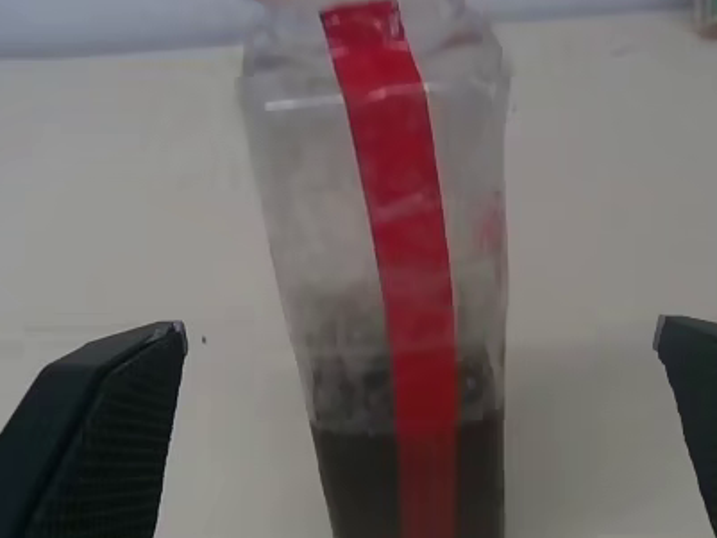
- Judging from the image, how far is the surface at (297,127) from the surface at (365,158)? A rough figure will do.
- 13 mm
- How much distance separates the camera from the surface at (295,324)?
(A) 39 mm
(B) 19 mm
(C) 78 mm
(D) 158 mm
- (D) 158 mm
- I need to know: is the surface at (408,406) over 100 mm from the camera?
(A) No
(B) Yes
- (B) Yes
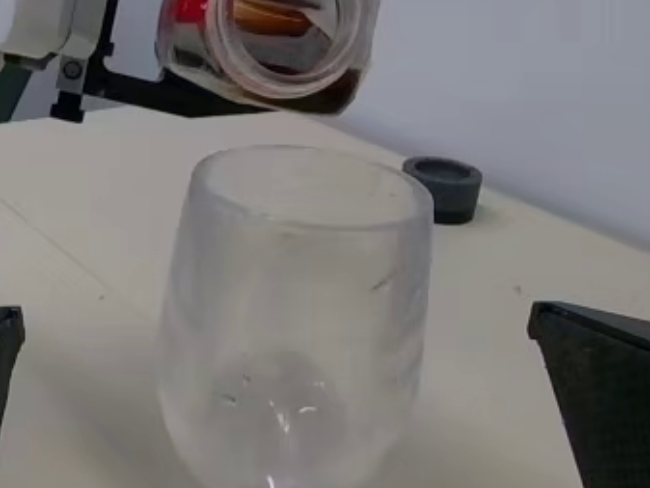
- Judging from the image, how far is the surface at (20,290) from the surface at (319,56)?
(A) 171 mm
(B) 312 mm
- (B) 312 mm
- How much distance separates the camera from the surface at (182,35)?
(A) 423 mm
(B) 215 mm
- (B) 215 mm
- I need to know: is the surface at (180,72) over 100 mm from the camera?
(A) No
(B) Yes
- (B) Yes
